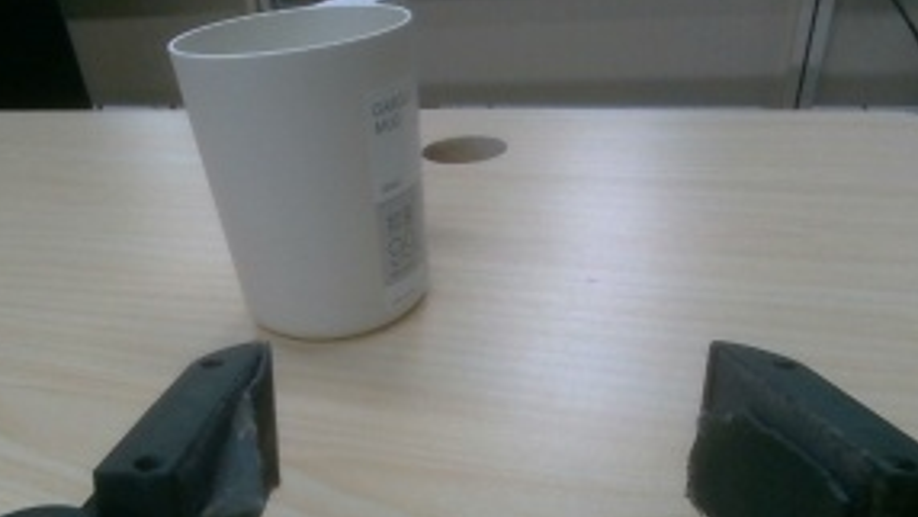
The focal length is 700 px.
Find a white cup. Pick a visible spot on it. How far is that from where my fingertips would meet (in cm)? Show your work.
Where the fingertips would meet: at (478, 382), depth ≈ 11.2 cm
White cup: at (296, 88), depth ≈ 19.2 cm
Forward = object depth - fingertip depth = 19.2 - 11.2 = 8.0 cm
Right of the fingertips ≈ -4.3 cm
Down from the fingertips ≈ -7.6 cm
Distance = √(forward² + right² + down²) = √(8.0² + (-4.3)² + (-7.6)²) = 11.8 cm
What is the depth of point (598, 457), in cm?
18.7
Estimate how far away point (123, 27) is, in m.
1.767
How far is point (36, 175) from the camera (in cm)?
43.8
